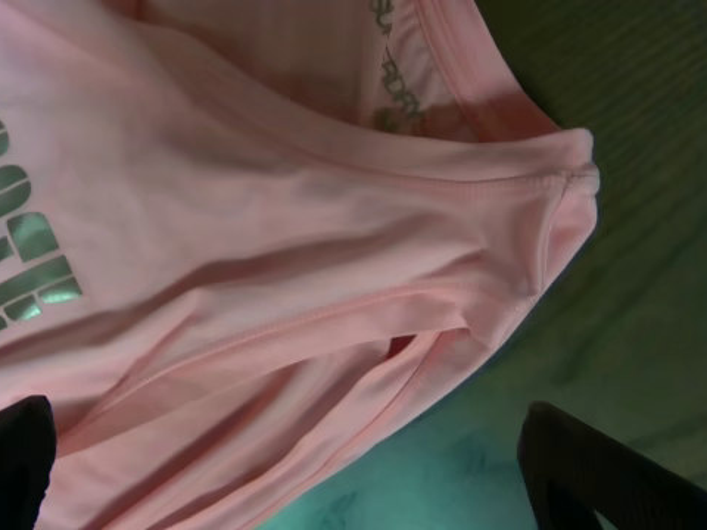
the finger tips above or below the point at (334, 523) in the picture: above
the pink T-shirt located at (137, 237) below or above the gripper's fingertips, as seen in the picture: above
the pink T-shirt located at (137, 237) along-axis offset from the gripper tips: 114 mm
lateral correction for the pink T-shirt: left
